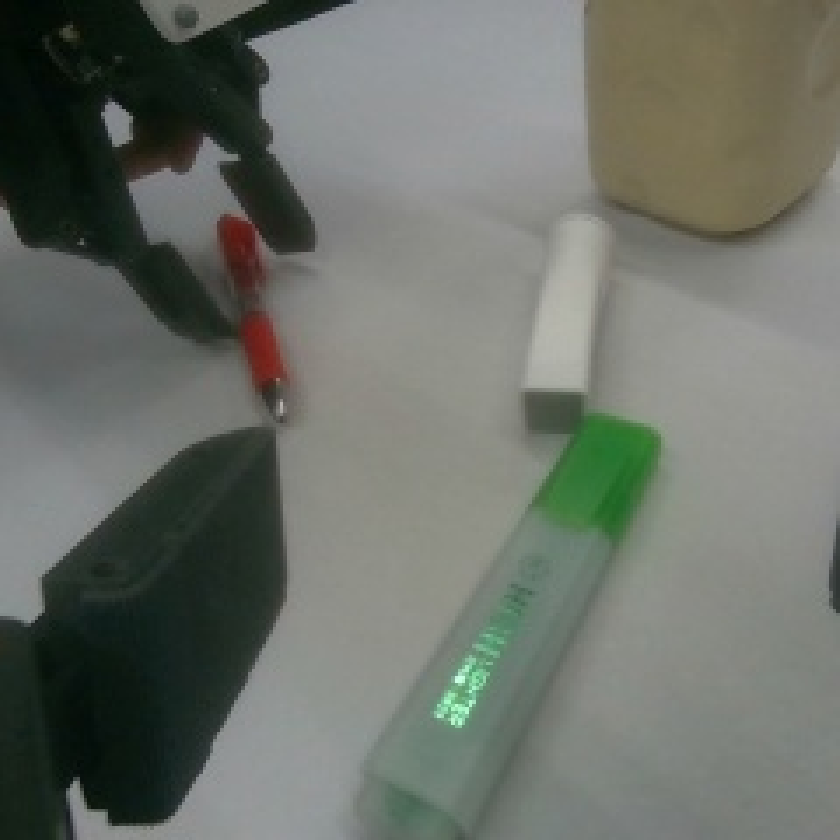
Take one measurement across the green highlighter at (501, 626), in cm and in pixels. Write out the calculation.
Physical size ≈ 2.3 cm
Opposite edges: (466, 608), (559, 657)
Apparent size = √((559 - 466)² + (657 - 608)²) = 105 px
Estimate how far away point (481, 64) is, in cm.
46.4
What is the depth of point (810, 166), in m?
0.294
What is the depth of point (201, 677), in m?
0.073
